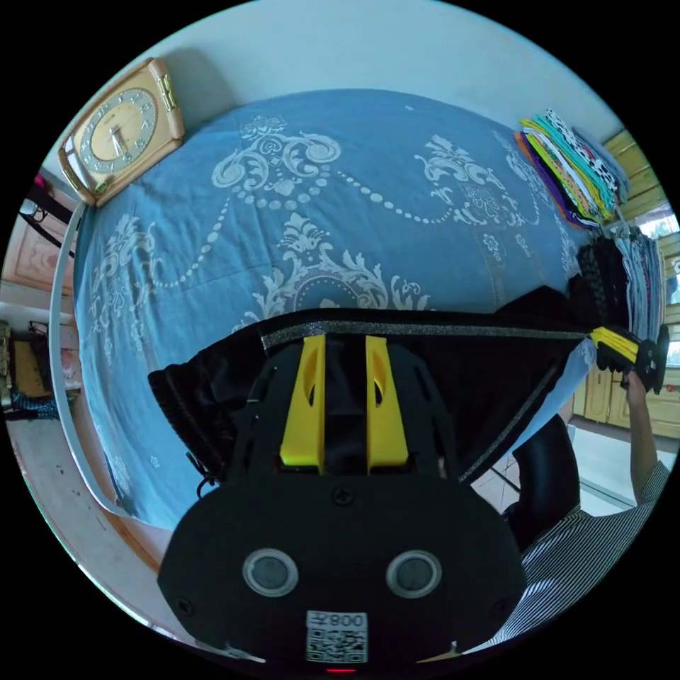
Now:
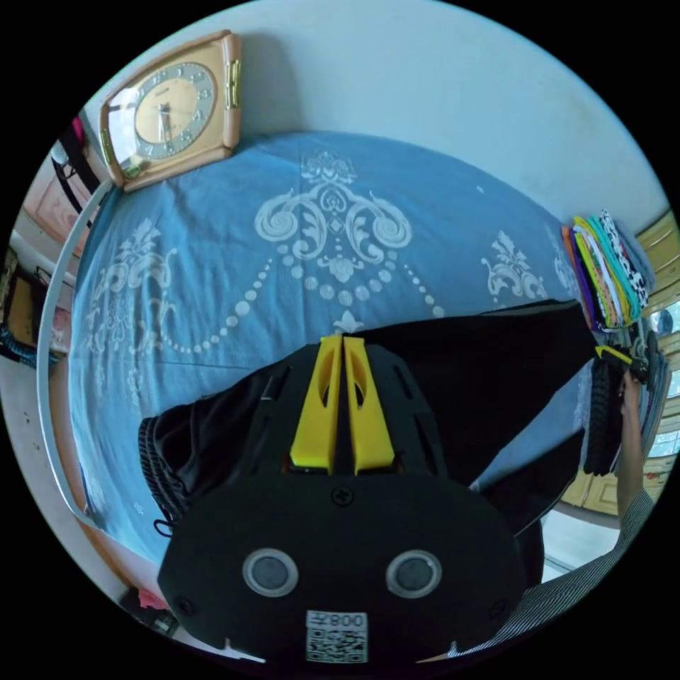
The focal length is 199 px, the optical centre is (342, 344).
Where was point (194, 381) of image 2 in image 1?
[183, 304]
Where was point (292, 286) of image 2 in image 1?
[247, 209]
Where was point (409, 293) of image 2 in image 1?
[345, 189]
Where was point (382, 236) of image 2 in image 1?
[314, 158]
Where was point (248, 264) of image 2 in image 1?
[212, 207]
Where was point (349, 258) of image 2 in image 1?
[289, 178]
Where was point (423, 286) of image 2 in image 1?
[358, 182]
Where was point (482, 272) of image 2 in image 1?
[417, 165]
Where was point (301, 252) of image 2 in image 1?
[250, 186]
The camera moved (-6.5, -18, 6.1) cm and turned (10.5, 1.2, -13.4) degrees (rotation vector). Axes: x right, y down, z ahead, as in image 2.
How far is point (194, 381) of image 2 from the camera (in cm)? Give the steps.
Match in image 1: (183, 304)
Lens distortion: too large to triangulate
Depth by eye ≈ 31.6 cm
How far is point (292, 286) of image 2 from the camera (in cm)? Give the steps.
Match in image 1: (247, 209)
Lens distortion: too large to triangulate
Depth by eye ≈ 37.2 cm
